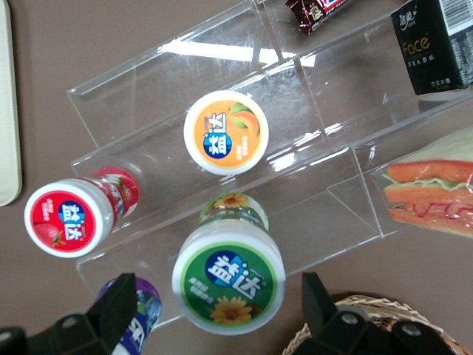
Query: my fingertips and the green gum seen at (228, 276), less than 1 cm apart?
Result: no
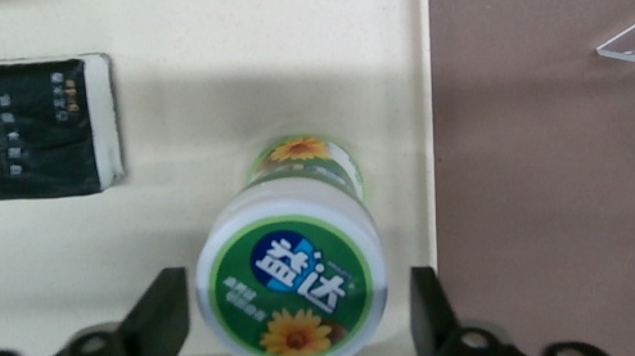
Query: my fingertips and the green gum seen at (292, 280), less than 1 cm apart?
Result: no
